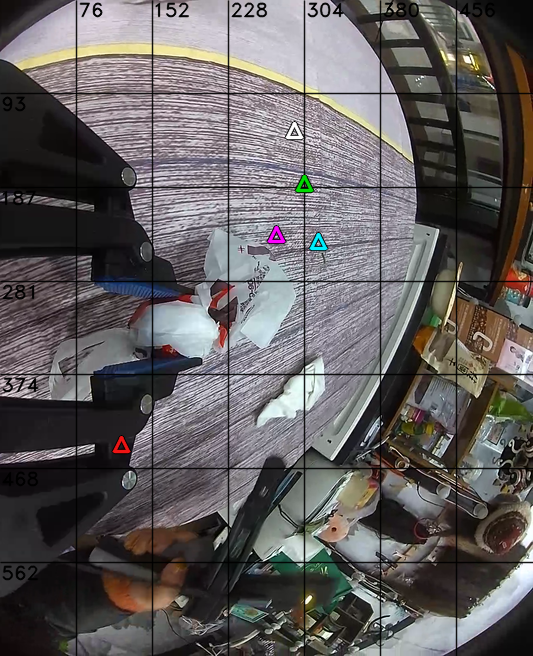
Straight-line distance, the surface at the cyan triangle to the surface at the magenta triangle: six centimetres.
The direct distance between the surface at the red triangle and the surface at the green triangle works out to twenty-three centimetres.
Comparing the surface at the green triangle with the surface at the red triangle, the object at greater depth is the surface at the green triangle.
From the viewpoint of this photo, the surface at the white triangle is seventeen centimetres away.
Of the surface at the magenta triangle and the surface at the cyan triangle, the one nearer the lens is the surface at the magenta triangle.
